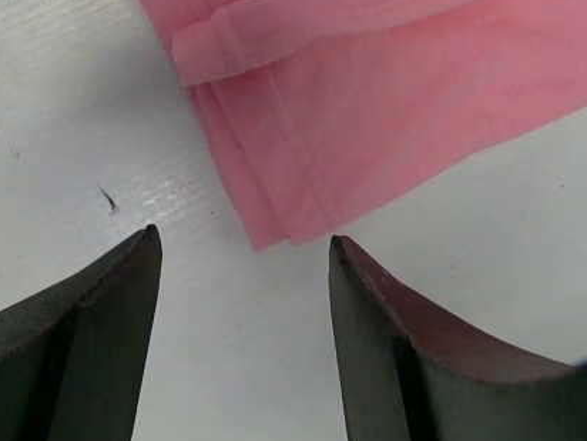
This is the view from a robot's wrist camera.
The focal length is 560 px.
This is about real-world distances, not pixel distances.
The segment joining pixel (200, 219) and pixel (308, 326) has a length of 7.8 cm.
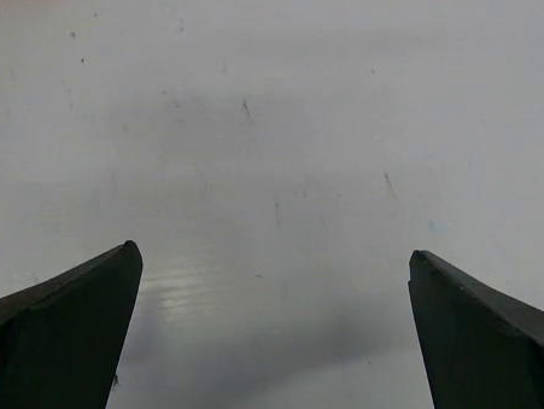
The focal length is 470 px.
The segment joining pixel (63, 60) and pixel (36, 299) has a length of 17.8 cm.
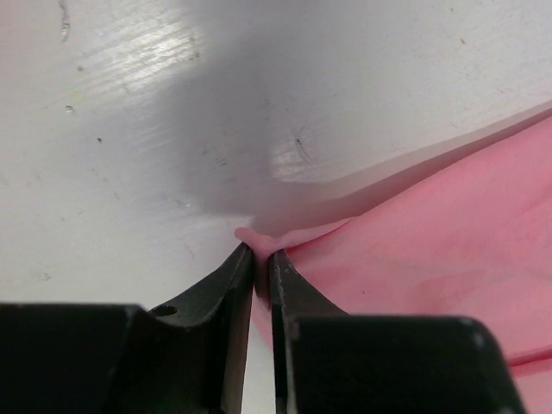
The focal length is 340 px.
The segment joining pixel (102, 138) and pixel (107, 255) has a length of 6.0 cm.
